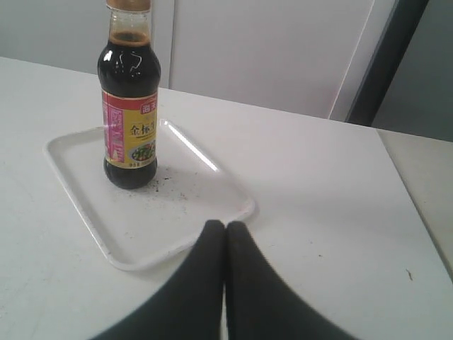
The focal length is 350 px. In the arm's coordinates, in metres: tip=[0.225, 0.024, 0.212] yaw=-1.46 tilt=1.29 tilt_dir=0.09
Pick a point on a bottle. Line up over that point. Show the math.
Bottle: at (130, 106)
Going straight down, the gripper lands: below the image
Error right in the image ≈ -0.090 m
Error up in the image ≈ 0.252 m
Image right, in the arm's axes = (cos(yaw), sin(yaw)) = (cos(-1.46), sin(-1.46)) = (0.111, -0.994)
Image up, in the arm's axes = (-sin(yaw), cos(yaw)) = (0.994, 0.111)
Move = error right × image right + error up × image up = -0.090 × (0.111, -0.994) + 0.252 × (0.994, 0.111) = (0.240, 0.117) m
Goal = tip + move = (0.225, 0.024) + (0.240, 0.117) = (0.465, 0.141) m
Length of the move = √(0.240² + 0.117²) = 0.267 m
Lined up before the move (within 0.02 m)? 0.267 ≥ 0.02, so no
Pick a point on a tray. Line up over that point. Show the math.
Tray: at (85, 205)
Going straight down, the gripper lands: below the image
Error right in the image ≈ -0.141 m
Error up in the image ≈ 0.221 m
Image right, in the arm's axes = (cos(yaw), sin(yaw)) = (cos(-1.46), sin(-1.46)) = (0.111, -0.994)
Image up, in the arm's axes = (-sin(yaw), cos(yaw)) = (0.994, 0.111)
Move = error right × image right + error up × image up = -0.141 × (0.111, -0.994) + 0.221 × (0.994, 0.111) = (0.204, 0.165) m
Goal = tip + move = (0.225, 0.024) + (0.204, 0.165) = (0.429, 0.189) m
Length of the move = √(0.204² + 0.165²) = 0.262 m
Lined up before the move (within 0.02 m)? 0.262 ≥ 0.02, so no
